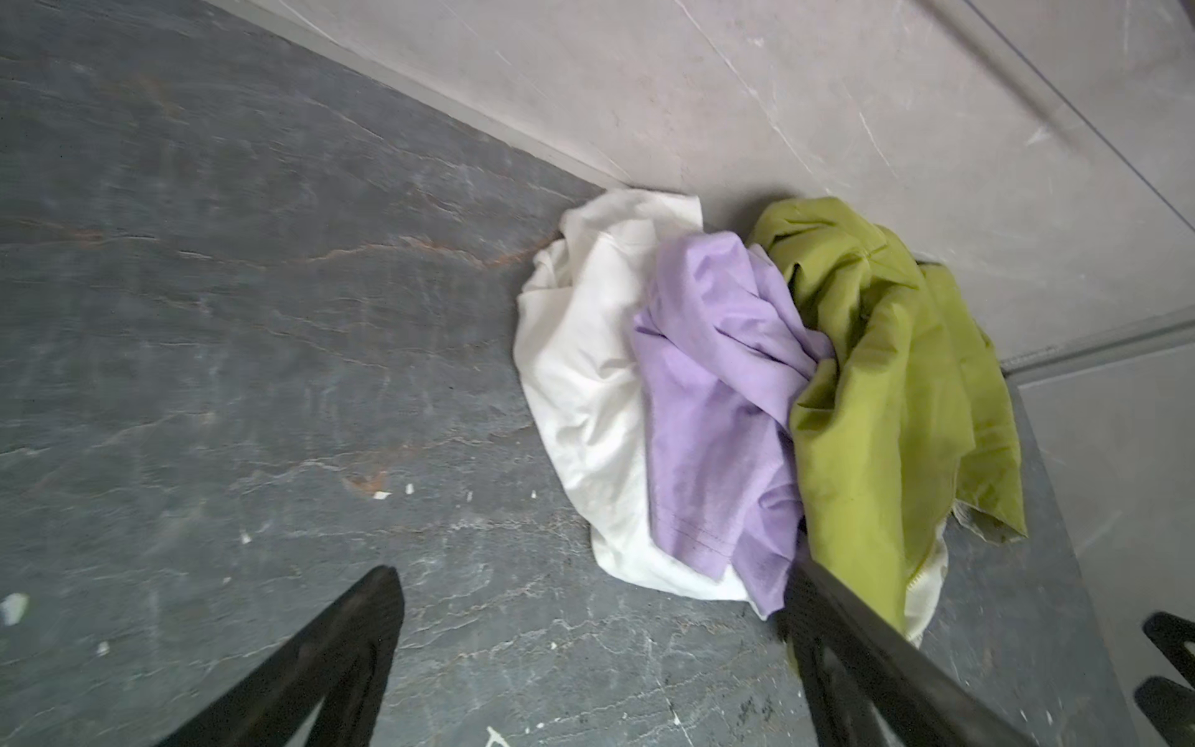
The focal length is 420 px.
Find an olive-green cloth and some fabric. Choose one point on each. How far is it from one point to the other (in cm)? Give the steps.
Olive-green cloth: pixel (869, 462), depth ≈ 23.4 cm
Fabric: pixel (587, 286), depth ≈ 27.9 cm
Difference across the image ≈ 18.8 cm
Depth difference = 27.9 − 23.4 = 4.5 cm
Distance = √(difference across the image² + depth difference²) = √(18.8² + 4.5²) = 19.3 cm
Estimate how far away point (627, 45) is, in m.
0.316
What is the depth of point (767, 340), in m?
0.268
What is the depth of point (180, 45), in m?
0.261
